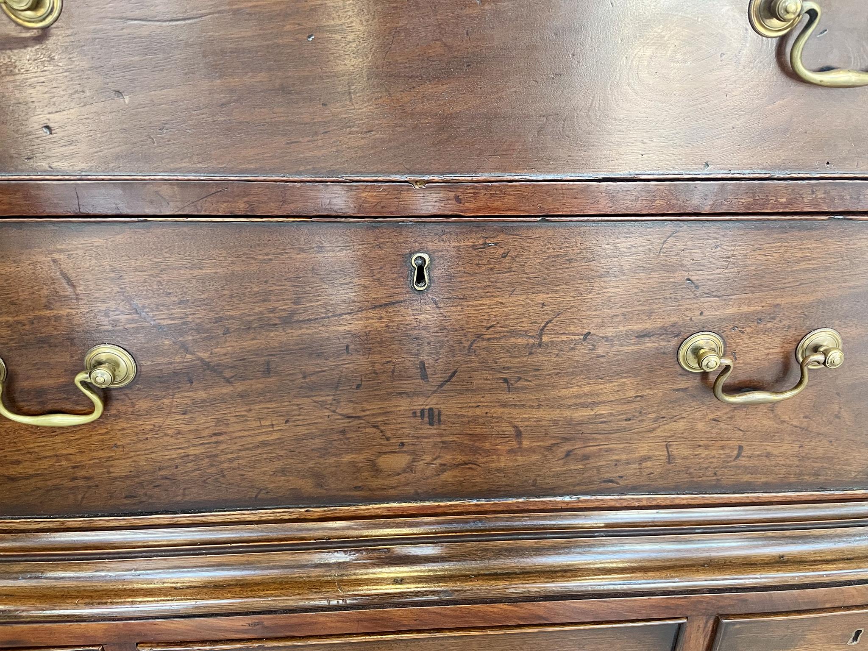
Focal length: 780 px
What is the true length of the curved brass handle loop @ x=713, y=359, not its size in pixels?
About 4.6 in

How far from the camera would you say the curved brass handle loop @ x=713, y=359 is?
About 22.1 in

